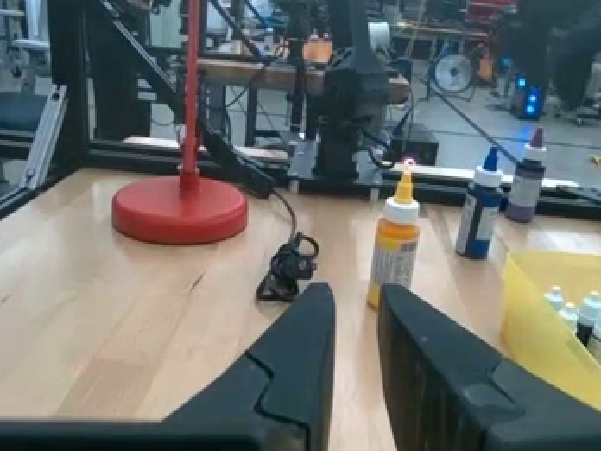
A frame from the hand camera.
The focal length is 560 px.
the surface at [455, 370] observed depth = 2.8 in
the surface at [202, 265] distance to camera = 21.5 in
depth to the surface at [342, 220] = 27.0 in
the surface at [75, 56] camera distance = 28.8 in
